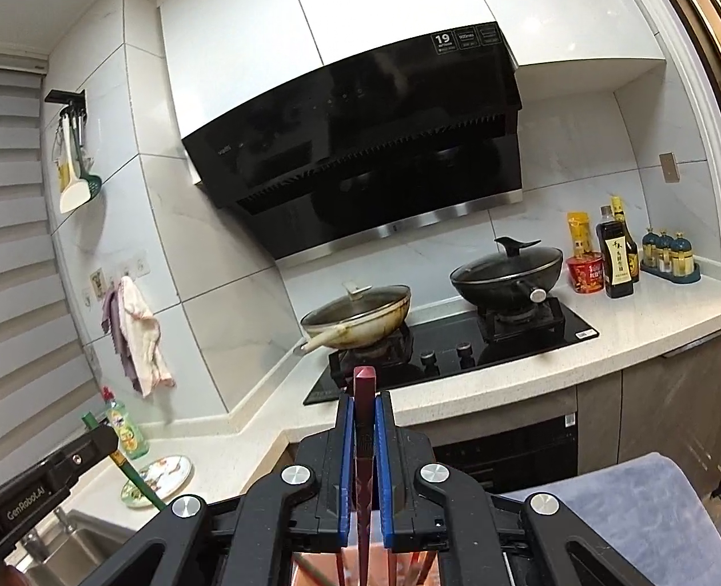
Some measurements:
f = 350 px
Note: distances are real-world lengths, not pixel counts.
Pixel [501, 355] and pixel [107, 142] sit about 1170mm from each other.
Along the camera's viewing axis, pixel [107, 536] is 467mm out.
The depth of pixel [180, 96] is 843mm.
